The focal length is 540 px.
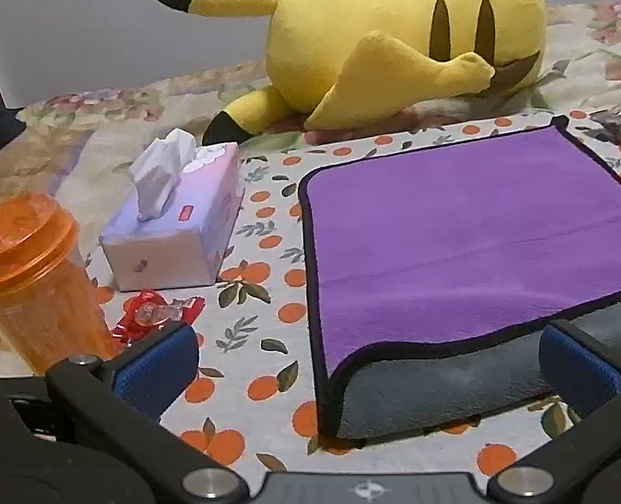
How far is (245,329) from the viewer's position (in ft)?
1.25

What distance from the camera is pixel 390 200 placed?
48.2 centimetres

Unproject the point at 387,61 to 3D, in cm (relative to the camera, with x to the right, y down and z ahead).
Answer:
(8.4, -21.2, 56.4)

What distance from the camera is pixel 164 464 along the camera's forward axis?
0.07 m

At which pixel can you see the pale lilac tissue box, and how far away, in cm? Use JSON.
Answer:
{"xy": [176, 222], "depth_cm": 41.0}

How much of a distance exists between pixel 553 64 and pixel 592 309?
1.829 ft

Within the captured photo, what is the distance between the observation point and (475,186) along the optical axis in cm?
47.7

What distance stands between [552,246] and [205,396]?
0.28 meters

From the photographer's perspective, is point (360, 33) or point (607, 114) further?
point (360, 33)

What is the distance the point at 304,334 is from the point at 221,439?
0.10 m

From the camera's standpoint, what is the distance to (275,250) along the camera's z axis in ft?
1.50

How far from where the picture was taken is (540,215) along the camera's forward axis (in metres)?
0.42

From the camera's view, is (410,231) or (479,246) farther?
(410,231)

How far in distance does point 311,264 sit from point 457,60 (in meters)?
0.34

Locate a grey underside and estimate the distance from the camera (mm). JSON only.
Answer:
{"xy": [438, 391], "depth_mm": 283}

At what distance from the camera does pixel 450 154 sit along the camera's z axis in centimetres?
53.8

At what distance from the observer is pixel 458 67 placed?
59.6 centimetres

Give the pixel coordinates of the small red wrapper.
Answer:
[150,313]

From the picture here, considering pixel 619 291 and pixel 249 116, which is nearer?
pixel 619 291

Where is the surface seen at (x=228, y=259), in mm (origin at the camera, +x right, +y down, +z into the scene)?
(-71, 7, 462)
